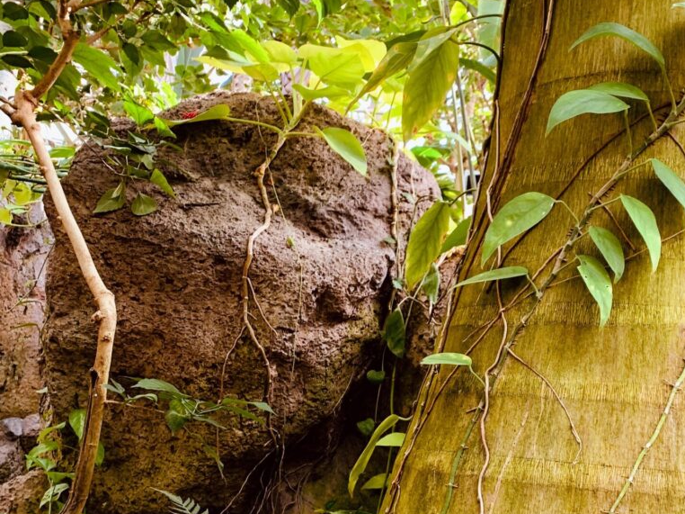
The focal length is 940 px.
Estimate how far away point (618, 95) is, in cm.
97.3
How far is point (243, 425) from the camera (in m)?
1.544
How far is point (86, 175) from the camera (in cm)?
155.0
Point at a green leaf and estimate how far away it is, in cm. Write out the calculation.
Location: (429, 85)
Edge pixels: (404, 137), (452, 40)
Size in pixels = √((452 − 404)² + (137 − 40)²) = 108 px
Actual size ≈ 13.8 cm
Depth = focal length × actual size ÷ size in pixels = 940 × 13.8 ÷ 108 = 120.1 cm
